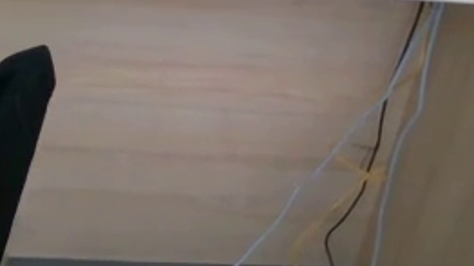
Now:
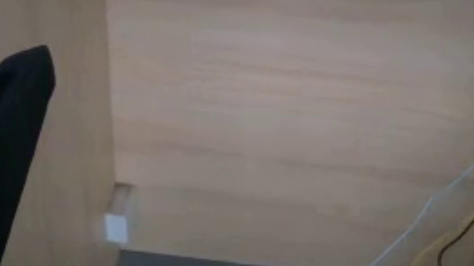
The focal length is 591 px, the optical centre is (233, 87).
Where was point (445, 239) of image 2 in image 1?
[329, 223]
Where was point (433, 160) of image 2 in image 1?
[303, 145]
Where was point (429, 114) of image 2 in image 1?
[291, 100]
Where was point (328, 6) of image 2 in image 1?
out of view
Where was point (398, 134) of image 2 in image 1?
[264, 121]
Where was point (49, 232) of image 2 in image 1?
out of view
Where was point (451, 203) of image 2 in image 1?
[328, 187]
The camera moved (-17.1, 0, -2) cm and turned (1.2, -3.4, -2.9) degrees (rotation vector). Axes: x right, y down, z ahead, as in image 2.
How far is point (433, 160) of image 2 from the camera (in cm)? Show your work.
Same point in image 1: (303, 145)
Lens distortion: small
Without the rotation = (303, 145) rotated by (-1.2, 3.4, 2.9) degrees = (336, 162)
Disparity in x = 336 - 433 = -97 px
Pixels from centre = 336 - 233 = 103 px
Depth = (focal length × move right - pixels from centre × move ahead) / disparity = (591 × (-17.1) - 103 × (-2)) / (-97) = (-10106.1 - (-206)) / (-97) = -9900.1 / (-97) = 102.1 cm
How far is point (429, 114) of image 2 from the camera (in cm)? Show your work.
Same point in image 1: (291, 100)
Lens distortion: small
Without the rotation = (291, 100) rotated by (-1.2, 3.4, 2.9) degrees = (326, 116)
Disparity in x = 326 - 429 = -103 px
Pixels from centre = 326 - 233 = 93 px
Depth = (focal length × move right - pixels from centre × move ahead) / disparity = (591 × (-17.1) - 93 × (-2)) / (-103) = (-10106.1 - (-186)) / (-103) = -9920.1 / (-103) = 96.3 cm
